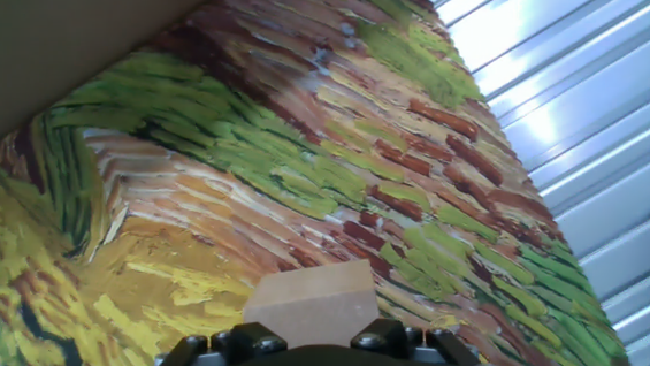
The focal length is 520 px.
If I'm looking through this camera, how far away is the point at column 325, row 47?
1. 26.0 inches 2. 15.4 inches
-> 2.
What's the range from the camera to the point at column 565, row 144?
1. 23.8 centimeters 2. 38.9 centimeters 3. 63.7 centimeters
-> 2.
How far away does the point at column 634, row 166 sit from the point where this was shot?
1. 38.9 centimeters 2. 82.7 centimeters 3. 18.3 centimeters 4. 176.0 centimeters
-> 1.
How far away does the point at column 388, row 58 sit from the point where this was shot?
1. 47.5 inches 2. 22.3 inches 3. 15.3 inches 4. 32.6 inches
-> 3.
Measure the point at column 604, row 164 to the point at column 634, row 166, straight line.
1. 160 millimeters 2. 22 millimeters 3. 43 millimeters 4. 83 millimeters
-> 2.
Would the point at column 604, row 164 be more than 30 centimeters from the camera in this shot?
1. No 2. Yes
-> 2.
